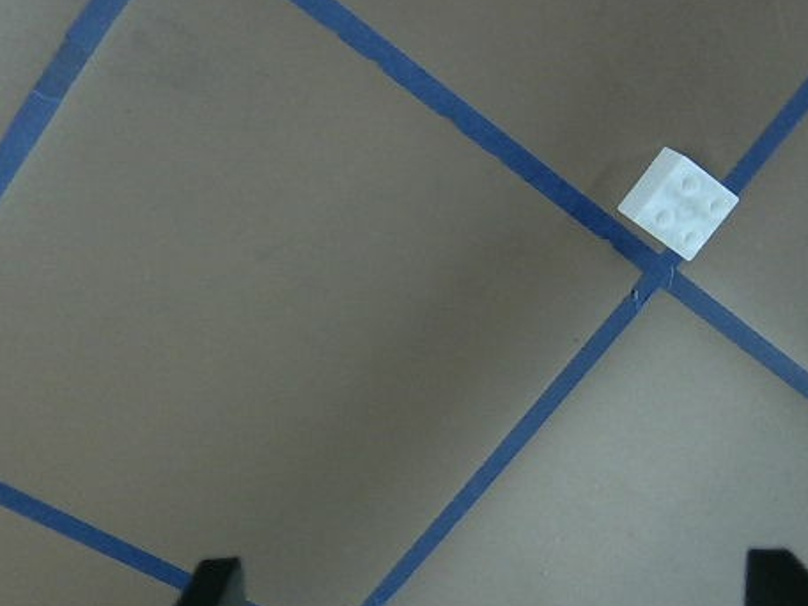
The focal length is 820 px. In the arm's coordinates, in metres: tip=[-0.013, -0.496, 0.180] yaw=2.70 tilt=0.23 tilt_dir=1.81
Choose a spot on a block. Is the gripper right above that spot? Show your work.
Block: pixel (675, 202)
Going straight down, the gripper lands at: (391, 288)
Error right in the image ≈ 0.112 m
Error up in the image ≈ 0.035 m
Image right, in the arm's axes = (cos(yaw), sin(yaw)) = (cos(2.70), sin(2.70)) = (-0.904, 0.427)
Image up, in the arm's axes = (-sin(yaw), cos(yaw)) = (-0.427, -0.904)
Move = error right × image right + error up × image up = 0.112 × (-0.904, 0.427) + 0.035 × (-0.427, -0.904) = (-0.116, 0.016) m
Goal = tip + move = (-0.013, -0.496) + (-0.116, 0.016) = (-0.129, -0.480) m
Length of the move = √((-0.116)² + 0.016²) = 0.117 m
Lined up (within 0.02 m)? 0.117 ≥ 0.02, so no
